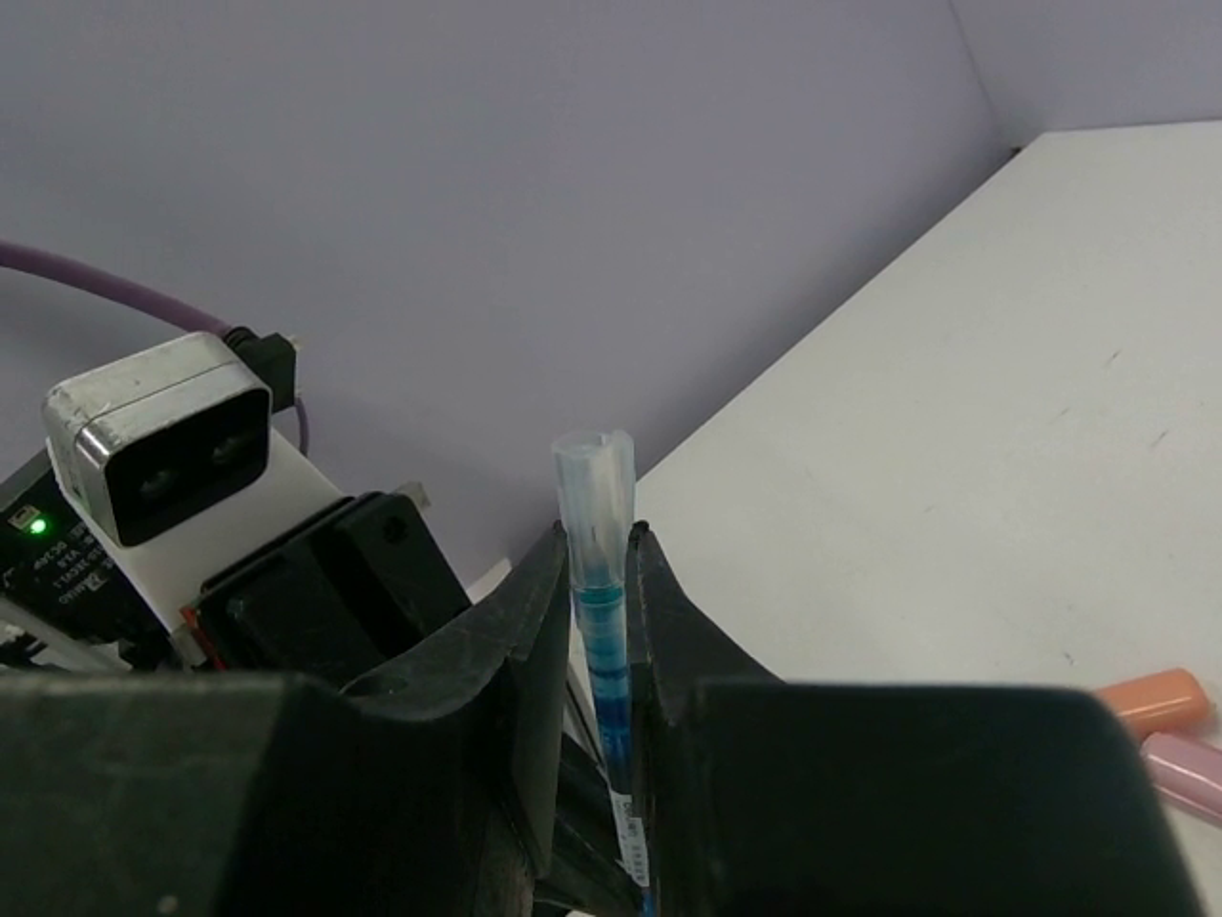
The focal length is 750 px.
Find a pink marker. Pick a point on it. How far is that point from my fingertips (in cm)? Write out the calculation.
Where the fingertips would meet: at (598, 549), depth ≈ 14.9 cm
Pink marker: at (1186, 765), depth ≈ 29.4 cm
Ahead = object depth − fingertip depth = 29.4 − 14.9 = 14.5 cm
Right of the fingertips ≈ 22.7 cm
Down from the fingertips ≈ 10.5 cm
Total distance = √(ahead² + right² + down²) = √(14.5² + 22.7² + 10.5²) = 28.9 cm
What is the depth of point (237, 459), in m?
0.184
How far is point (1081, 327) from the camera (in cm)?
51.5
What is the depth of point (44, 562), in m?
0.216
